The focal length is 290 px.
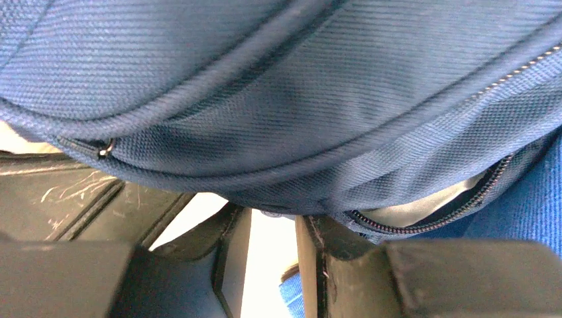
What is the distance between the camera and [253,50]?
73mm

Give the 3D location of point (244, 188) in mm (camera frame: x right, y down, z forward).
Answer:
(-11, 9, 95)

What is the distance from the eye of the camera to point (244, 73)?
7.7cm

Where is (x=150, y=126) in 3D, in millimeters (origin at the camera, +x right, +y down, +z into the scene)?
(-36, -10, 81)

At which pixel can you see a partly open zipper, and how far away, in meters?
(431,212), 0.133 meters

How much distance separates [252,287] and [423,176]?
17.8 cm

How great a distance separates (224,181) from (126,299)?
0.060 metres

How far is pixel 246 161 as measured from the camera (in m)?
0.088

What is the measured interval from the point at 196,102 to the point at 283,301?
188mm

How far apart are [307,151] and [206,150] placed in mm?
30

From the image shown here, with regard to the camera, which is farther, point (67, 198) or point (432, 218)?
point (432, 218)

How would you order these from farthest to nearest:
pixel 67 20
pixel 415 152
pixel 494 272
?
pixel 415 152 → pixel 67 20 → pixel 494 272

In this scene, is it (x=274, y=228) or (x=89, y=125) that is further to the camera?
(x=274, y=228)

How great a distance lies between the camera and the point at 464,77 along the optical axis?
7.6 centimetres

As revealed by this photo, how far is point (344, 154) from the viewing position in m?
0.086

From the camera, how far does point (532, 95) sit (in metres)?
0.087

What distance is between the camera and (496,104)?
0.295 ft

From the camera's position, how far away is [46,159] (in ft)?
0.315
